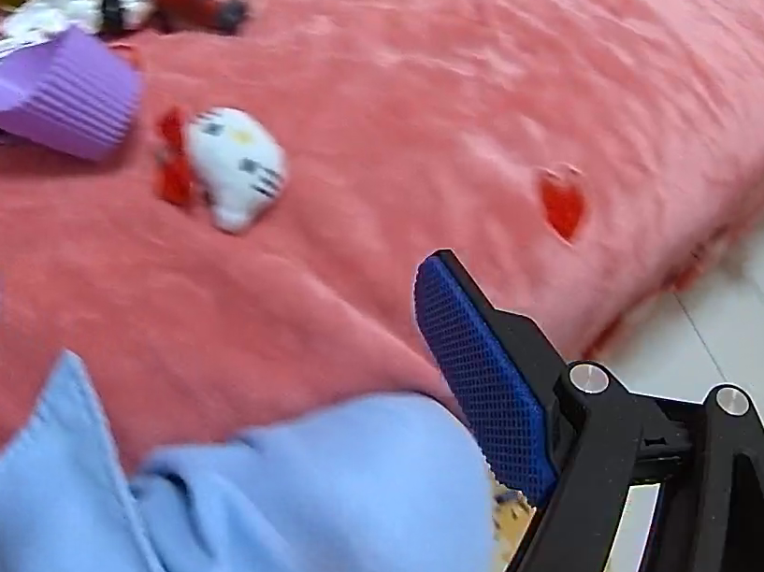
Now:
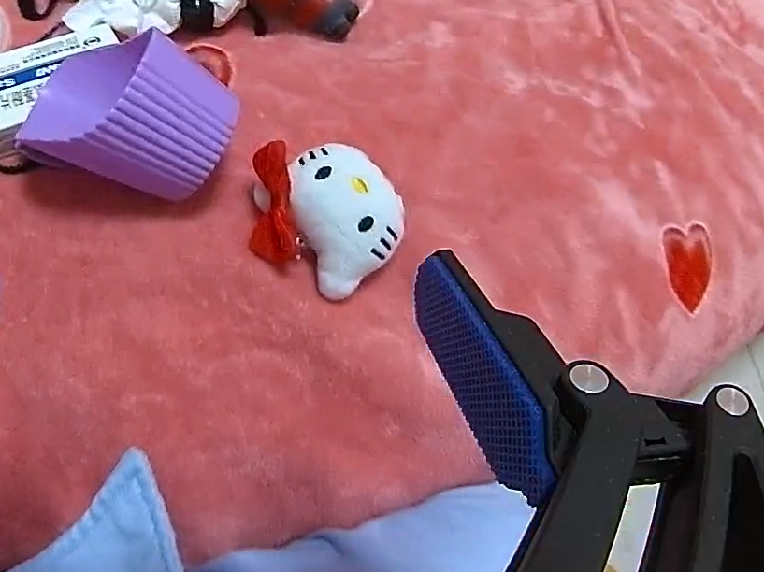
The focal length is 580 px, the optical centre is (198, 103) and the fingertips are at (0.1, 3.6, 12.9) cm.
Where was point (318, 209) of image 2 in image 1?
[211, 158]
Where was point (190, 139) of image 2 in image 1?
[103, 107]
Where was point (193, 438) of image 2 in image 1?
[120, 348]
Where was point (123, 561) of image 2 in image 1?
[69, 455]
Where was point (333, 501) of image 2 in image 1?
[244, 403]
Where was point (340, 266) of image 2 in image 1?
[231, 202]
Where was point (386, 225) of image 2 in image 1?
[267, 167]
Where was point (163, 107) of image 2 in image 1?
[81, 81]
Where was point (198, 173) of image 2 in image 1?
[113, 136]
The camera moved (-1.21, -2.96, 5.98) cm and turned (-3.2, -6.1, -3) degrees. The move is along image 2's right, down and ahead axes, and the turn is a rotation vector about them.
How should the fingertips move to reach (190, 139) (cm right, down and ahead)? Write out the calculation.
Match in image 1: (103, 107)
Lens distortion: small
Corrected for the turn = (103, 107) rotated by (3.2, 6.1, 3) degrees = (166, 71)
Parallax in y = 71 - 139 = -68 px
Pixels from centre = 71 - 103 = -32 px
Depth = (focal length * move down - pixels from centre * move ahead) / parallax = (580 * (-2.96) - (-32) * 5.98) / (-68) = (-1716.8 - (-191.36)) / (-68) = -1525.44 / (-68) = 22.4 cm
Right of the camera = (x - centre x) * depth / focal length = (190 - 198) * 22.4 / 580 = -0.3 cm
Down from the camera = (y - centre y) * depth / focal length = (139 - 103) * 22.4 / 580 = 1.4 cm
From the fingertips = (right, down, depth) - fingertips = (-0.3, 1.4, 22.4) - (0.1, 3.6, 12.9) = (-0.4, -2.2, 9.5) cm
Between the fingers? no
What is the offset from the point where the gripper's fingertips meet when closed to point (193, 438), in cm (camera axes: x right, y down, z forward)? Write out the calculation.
Match in image 1: (120, 348)
Lens distortion: too large to triangulate
Estimated depth ≈ 18.8 cm
Right of the camera ≈ -0.2 cm
Down from the camera ≈ 12.4 cm
From the fingertips = (right, down, depth) - fingertips = (-0.2, 12.4, 18.8) - (0.1, 3.6, 12.9) = (-0.3, 8.8, 5.9) cm
Between the fingers? no
